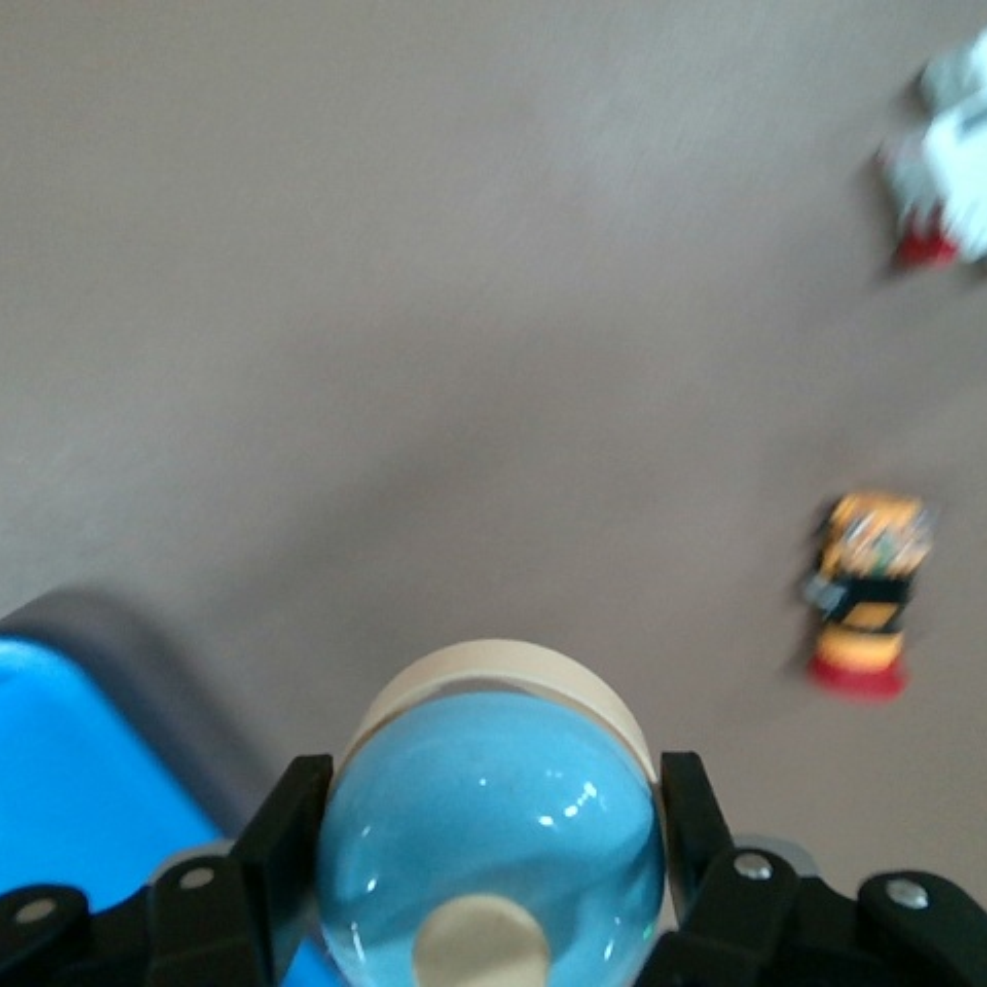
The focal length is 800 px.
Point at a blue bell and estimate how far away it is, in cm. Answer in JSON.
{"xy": [492, 823], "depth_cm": 11.9}
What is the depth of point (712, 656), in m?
0.343
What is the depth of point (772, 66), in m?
0.278
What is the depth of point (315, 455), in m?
0.313
